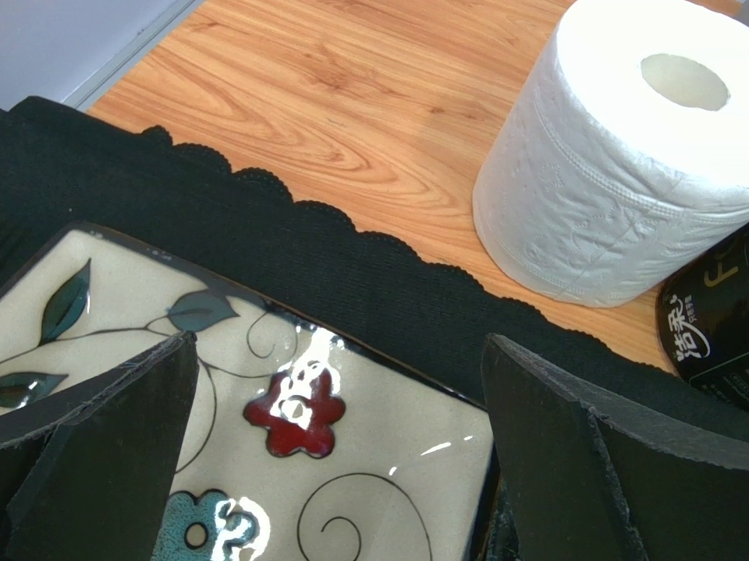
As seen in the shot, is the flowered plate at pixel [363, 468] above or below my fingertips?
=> below
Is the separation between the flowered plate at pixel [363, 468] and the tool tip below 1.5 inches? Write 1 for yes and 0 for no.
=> 0
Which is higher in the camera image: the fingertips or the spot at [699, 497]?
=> the fingertips
